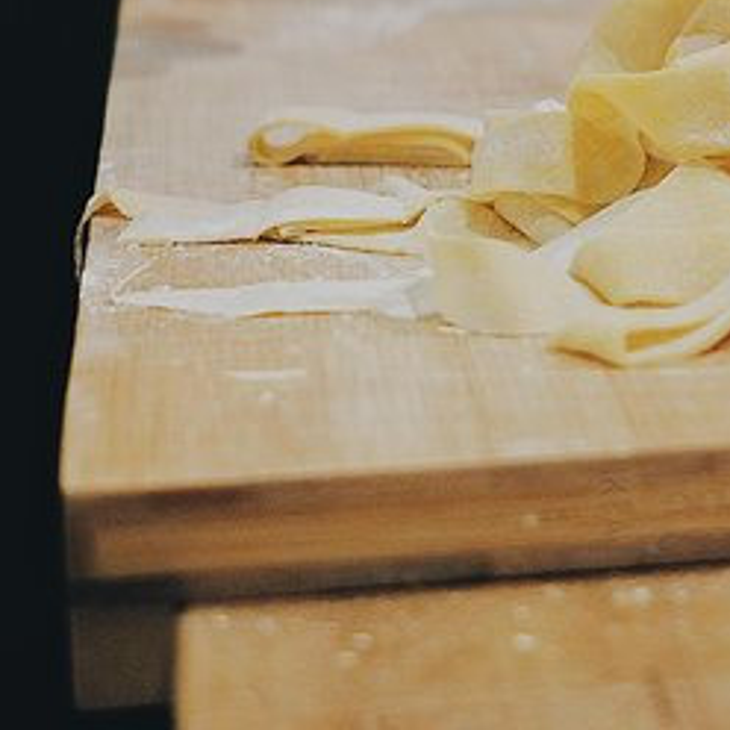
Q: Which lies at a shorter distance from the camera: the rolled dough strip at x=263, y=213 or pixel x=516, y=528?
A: pixel x=516, y=528
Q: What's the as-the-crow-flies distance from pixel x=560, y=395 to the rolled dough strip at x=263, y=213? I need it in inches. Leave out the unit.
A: 4.8
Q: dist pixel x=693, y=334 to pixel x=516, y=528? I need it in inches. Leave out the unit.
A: 2.6
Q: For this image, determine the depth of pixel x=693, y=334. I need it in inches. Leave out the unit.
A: 30.0
